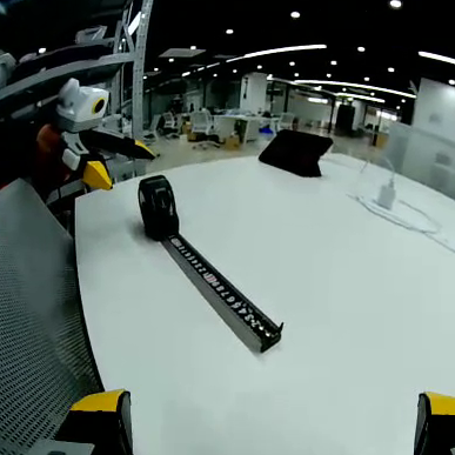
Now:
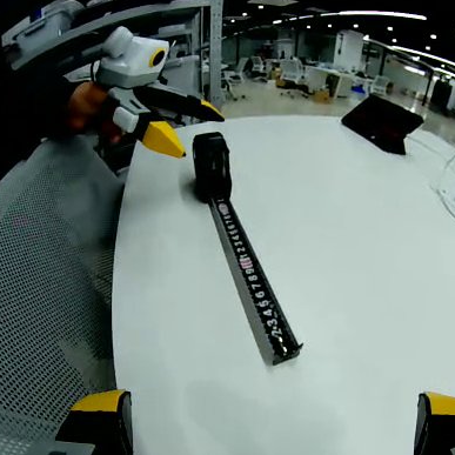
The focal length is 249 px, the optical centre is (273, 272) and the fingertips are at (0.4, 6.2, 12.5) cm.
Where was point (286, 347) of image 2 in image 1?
[268, 333]
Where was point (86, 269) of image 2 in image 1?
[52, 305]
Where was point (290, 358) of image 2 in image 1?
[276, 341]
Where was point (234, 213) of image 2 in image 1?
[187, 243]
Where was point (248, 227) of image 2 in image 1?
[203, 252]
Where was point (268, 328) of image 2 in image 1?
[247, 322]
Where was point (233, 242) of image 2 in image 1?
[193, 265]
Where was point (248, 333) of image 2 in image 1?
[229, 332]
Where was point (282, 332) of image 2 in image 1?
[260, 322]
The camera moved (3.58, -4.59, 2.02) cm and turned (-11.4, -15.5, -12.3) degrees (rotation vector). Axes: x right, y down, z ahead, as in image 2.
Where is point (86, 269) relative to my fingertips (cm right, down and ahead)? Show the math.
In image 1: (52, 305)
Lens distortion: too large to triangulate
Estimated depth ≈ 22.2 cm
Right of the camera ≈ -21.0 cm
Down from the camera ≈ -0.3 cm
From the fingertips = (right, down, depth) - fingertips = (-21.0, -0.3, 22.2) - (0.4, 6.2, 12.5) = (-21.4, -6.5, 9.7) cm
Would closing now pinch that exact spot? no
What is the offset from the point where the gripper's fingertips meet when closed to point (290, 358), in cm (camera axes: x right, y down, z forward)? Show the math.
In image 1: (276, 341)
Lens distortion: small
Corrected for the turn = (276, 341) rotated by (11.4, 15.5, 12.3) degrees = (334, 298)
Shift in y = 298 - 358 = -60 px
Pixels from centre = 298 - 272 = 26 px
Depth = (focal length · move down - pixels from centre · move ahead) / shift = (249 · (-4.59) - 26 · 2.02) / (-60) = (-1142.91 - 52.52) / (-60) = -1195.43 / (-60) = 19.9 cm
Right of the camera ≈ 1.4 cm
Down from the camera ≈ 7.1 cm
From the fingertips = (right, down, depth) - fingertips = (1.4, 7.1, 19.9) - (0.4, 6.2, 12.5) = (1.0, 0.9, 7.4) cm
Would closing now pinch that exact spot? no
